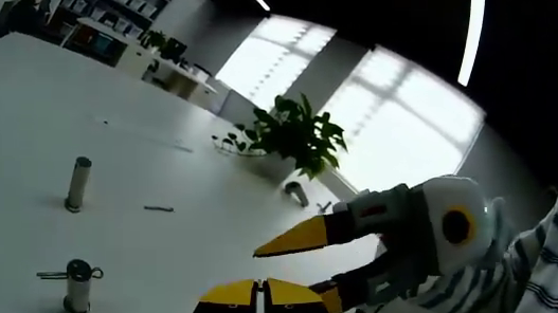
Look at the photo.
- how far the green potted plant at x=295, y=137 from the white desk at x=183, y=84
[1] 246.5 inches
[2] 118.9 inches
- 2
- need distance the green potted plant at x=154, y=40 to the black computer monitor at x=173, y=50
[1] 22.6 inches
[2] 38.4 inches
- 1
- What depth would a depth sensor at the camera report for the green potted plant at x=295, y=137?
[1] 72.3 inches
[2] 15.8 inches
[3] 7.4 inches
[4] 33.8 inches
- 4
